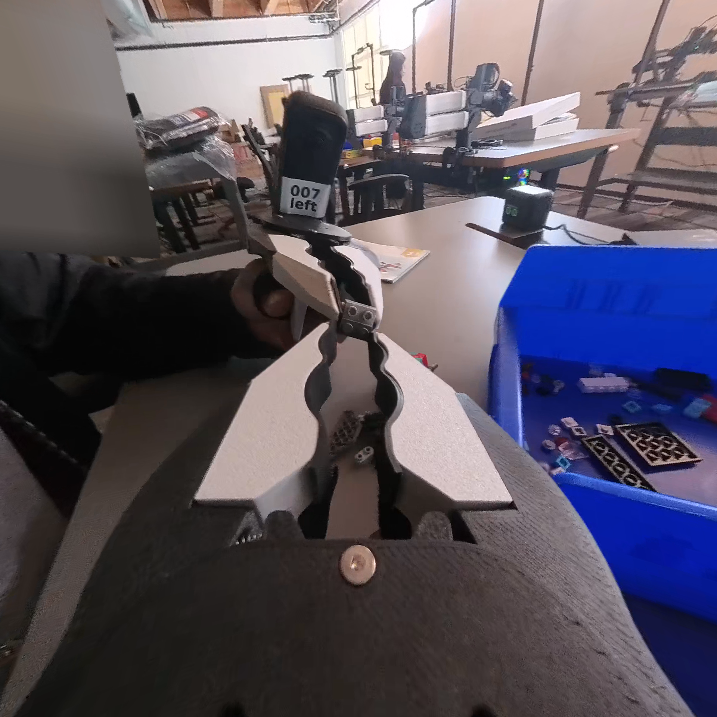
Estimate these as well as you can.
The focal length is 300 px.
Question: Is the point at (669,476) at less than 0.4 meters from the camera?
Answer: Yes.

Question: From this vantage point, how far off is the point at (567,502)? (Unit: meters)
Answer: 0.065

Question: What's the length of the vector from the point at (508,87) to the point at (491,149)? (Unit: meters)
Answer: 0.203

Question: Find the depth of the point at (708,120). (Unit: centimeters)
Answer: 224.3

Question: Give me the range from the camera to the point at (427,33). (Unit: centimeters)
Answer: 399.4

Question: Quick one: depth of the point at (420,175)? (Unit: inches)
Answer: 61.2

